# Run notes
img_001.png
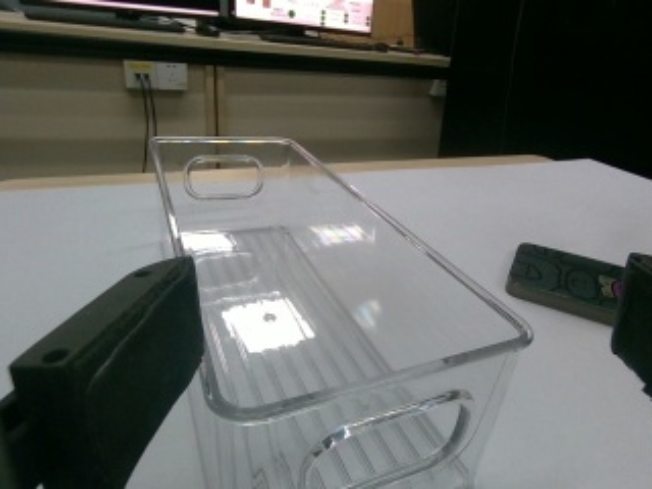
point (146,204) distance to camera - 0.40 m
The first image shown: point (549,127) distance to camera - 1.50 m
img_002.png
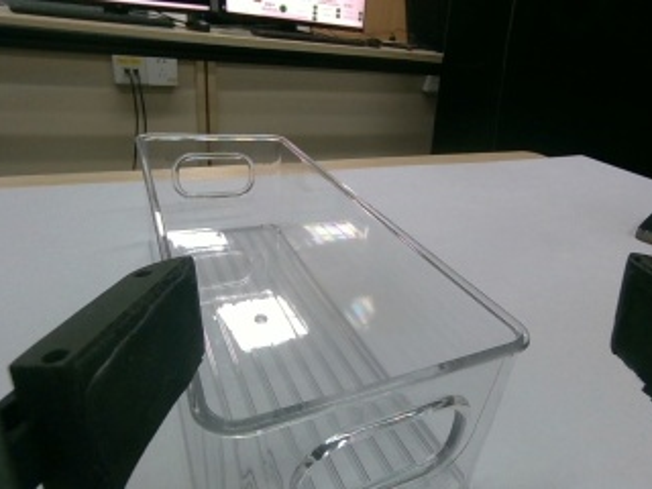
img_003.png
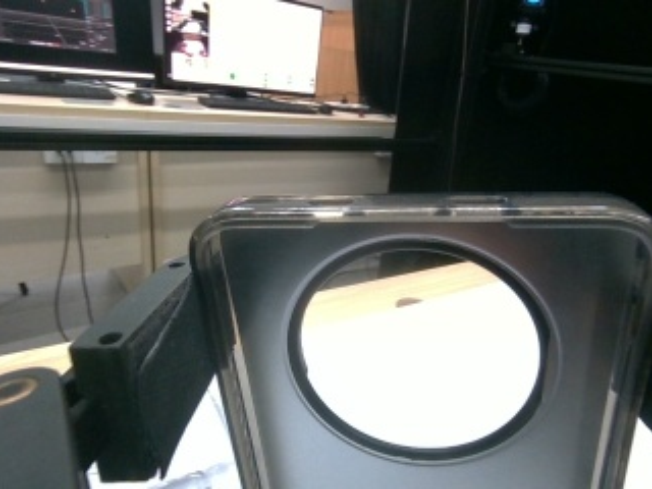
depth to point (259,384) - 0.09 m
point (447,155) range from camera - 1.53 m
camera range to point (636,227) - 0.07 m
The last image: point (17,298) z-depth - 1.71 m
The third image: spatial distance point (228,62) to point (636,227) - 1.86 m
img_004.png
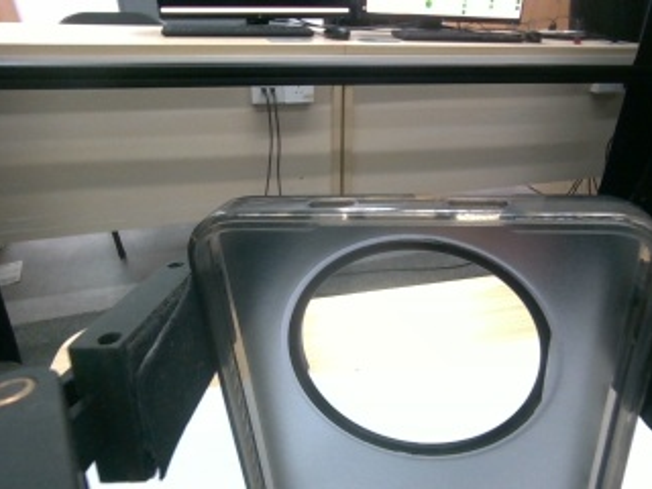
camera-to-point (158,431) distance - 0.07 m
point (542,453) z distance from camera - 0.08 m
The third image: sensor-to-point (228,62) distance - 1.74 m
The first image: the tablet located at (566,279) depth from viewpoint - 0.30 m
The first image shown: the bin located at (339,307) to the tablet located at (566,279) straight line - 0.16 m
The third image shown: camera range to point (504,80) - 1.50 m
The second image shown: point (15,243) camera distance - 0.32 m
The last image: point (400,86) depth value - 1.34 m
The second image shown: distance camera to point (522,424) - 0.19 m
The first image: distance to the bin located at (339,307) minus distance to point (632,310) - 0.19 m
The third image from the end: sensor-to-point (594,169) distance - 0.62 m
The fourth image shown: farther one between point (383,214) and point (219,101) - point (219,101)
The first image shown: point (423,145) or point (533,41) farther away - point (423,145)
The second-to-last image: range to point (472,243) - 0.07 m
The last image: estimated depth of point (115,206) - 1.28 m
